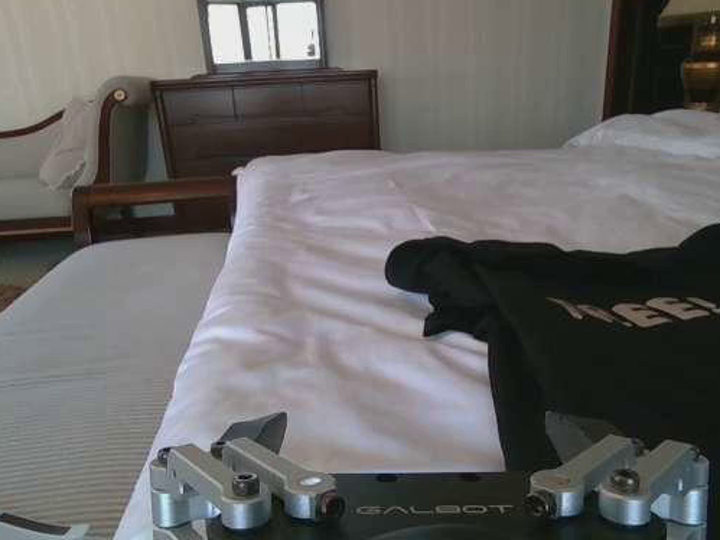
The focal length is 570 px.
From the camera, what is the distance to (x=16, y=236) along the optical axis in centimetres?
290.5

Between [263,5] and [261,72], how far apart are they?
0.507 meters

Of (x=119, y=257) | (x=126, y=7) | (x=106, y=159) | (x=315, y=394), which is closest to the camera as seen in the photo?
(x=315, y=394)

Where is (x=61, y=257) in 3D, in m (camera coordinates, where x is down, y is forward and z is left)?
(-0.063, 3.115, 1.594)

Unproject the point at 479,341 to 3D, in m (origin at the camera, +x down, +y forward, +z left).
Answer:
(0.059, 0.463, -0.099)

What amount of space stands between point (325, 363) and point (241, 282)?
253 millimetres

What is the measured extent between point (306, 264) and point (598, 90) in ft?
11.659

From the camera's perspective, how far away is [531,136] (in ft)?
12.184

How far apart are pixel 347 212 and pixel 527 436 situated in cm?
67.8

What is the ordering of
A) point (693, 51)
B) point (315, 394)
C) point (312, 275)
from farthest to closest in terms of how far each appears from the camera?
point (693, 51)
point (312, 275)
point (315, 394)

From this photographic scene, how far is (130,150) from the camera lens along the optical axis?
306.2 cm

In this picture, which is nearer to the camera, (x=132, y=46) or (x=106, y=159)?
(x=106, y=159)

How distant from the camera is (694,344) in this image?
43.2 centimetres

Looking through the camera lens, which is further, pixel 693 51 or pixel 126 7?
pixel 126 7

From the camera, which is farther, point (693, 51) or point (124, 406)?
point (693, 51)

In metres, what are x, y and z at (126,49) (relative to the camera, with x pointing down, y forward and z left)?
(-1.244, 3.326, 1.319)

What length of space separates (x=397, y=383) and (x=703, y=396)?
0.207 metres

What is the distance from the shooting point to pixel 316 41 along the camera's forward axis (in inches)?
132.64

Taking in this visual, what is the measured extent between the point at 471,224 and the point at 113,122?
243.6 centimetres

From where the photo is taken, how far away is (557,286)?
57.7cm

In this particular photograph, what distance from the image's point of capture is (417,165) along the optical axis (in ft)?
4.440

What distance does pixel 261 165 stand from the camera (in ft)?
5.220

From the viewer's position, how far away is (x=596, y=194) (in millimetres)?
989
